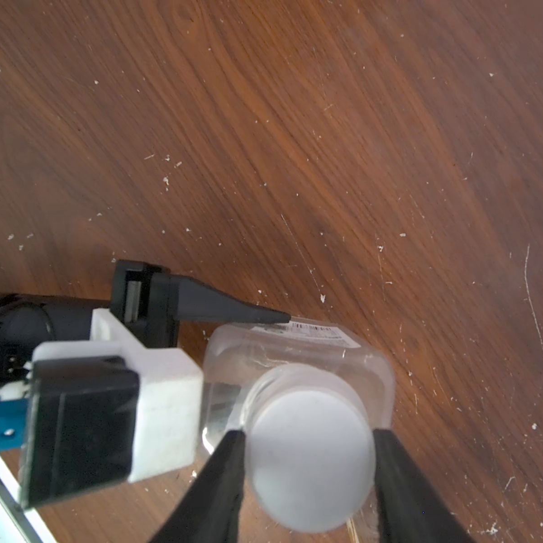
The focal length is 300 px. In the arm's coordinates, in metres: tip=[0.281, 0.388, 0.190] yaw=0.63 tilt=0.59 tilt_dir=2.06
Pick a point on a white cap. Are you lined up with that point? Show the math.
White cap: pixel (309, 445)
Where the gripper would land: (298, 447)
Error right in the picture ≈ 0.003 m
Error up in the picture ≈ 0.004 m
Picture right, in the arm's axes = (cos(yaw), sin(yaw)) = (cos(0.63), sin(0.63)) = (0.808, 0.589)
Picture up, in the arm's axes = (-sin(yaw), cos(yaw)) = (-0.589, 0.808)
Move = error right × picture right + error up × picture up = 0.003 × (0.808, 0.589) + 0.004 × (-0.589, 0.808) = (0.000, 0.005) m
Target = tip + move = (0.281, 0.388) + (0.000, 0.005) = (0.281, 0.393) m
Length of the move = √(0.000² + 0.005²) = 0.005 m
Lined up (within 0.02 m)? 0.005 < 0.02, so yes
